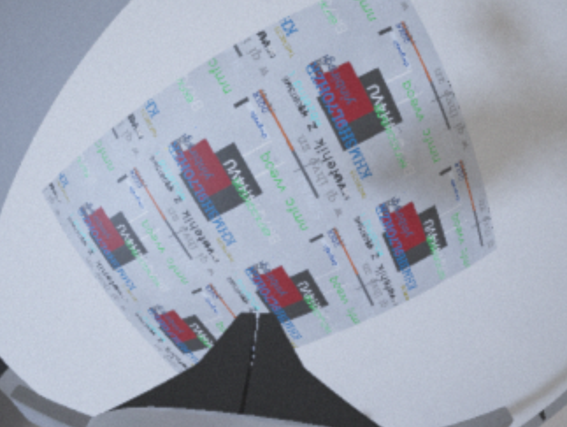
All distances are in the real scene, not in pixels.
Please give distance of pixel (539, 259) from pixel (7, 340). approximately 63.5 cm
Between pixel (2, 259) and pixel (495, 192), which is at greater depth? pixel (2, 259)
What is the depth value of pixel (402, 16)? approximately 13.8 cm
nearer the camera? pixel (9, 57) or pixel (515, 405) pixel (515, 405)
